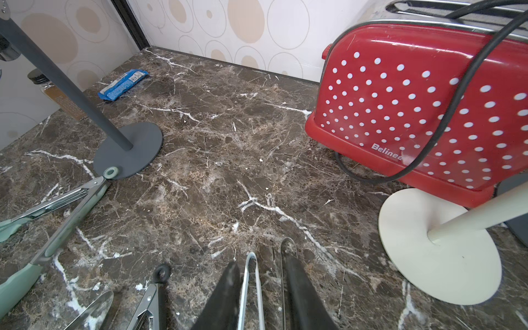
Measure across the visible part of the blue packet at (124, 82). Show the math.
True size ≈ 12.5 cm
Edge pixels: (102, 99), (141, 70)
Size in pixels = √((141 - 102)² + (99 - 70)²) = 49 px
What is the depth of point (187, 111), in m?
0.44
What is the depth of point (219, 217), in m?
0.29
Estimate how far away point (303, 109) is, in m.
0.41
